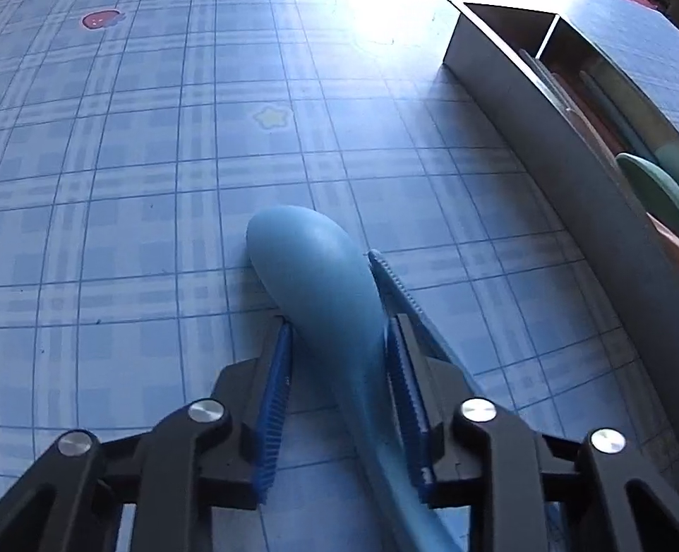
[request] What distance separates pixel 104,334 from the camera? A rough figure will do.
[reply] Pixel 104,334 has a depth from the camera of 12 centimetres.
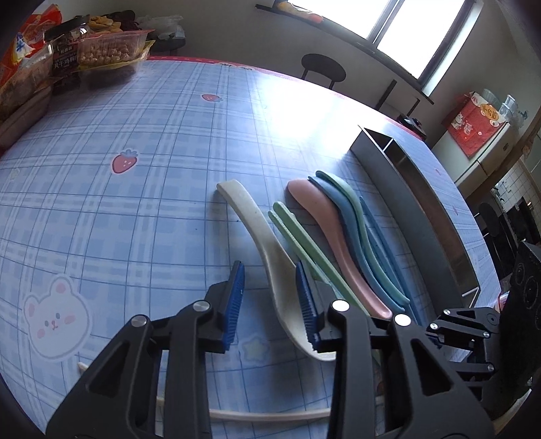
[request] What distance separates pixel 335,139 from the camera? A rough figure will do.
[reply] Pixel 335,139 has a depth from the camera of 28 centimetres.
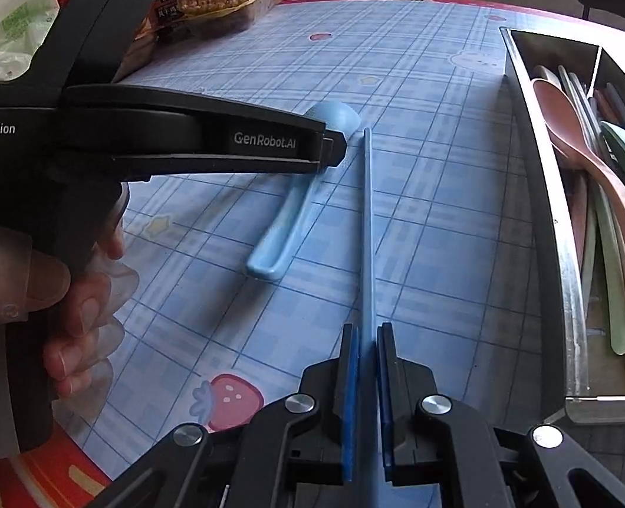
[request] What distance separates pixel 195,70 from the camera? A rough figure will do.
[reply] Pixel 195,70 has a depth from the camera of 37 centimetres.
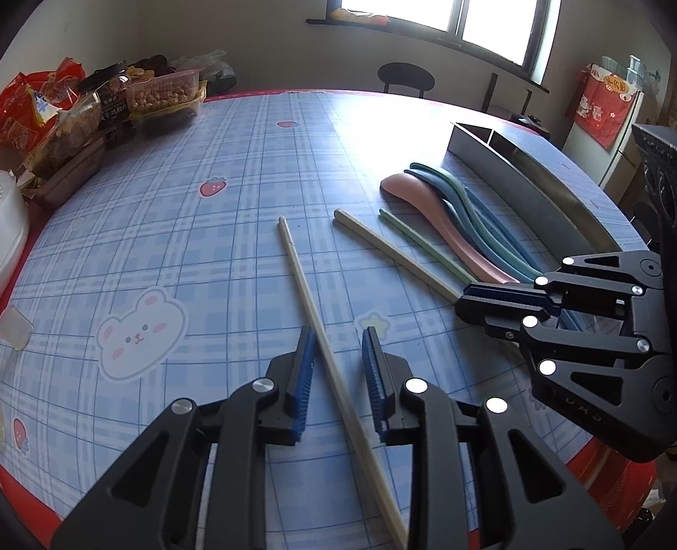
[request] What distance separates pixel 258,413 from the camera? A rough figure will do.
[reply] Pixel 258,413 has a depth from the camera of 7 centimetres.
